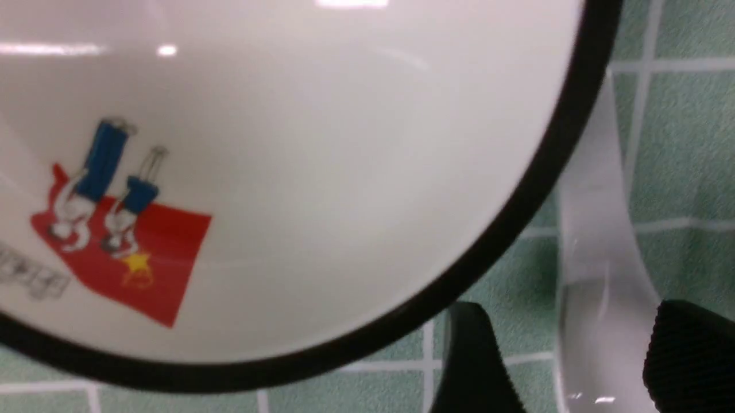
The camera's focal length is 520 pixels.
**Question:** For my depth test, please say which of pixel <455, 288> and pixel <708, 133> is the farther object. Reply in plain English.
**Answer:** It would be pixel <708, 133>.

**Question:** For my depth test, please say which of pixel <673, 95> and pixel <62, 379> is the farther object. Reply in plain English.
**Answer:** It would be pixel <62, 379>.

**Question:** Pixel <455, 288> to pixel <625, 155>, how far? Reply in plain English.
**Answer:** Estimated: 7.2 centimeters.

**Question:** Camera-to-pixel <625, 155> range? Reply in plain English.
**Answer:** Its depth is about 12.3 centimeters.

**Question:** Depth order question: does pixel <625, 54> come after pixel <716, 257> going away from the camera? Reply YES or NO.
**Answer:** NO

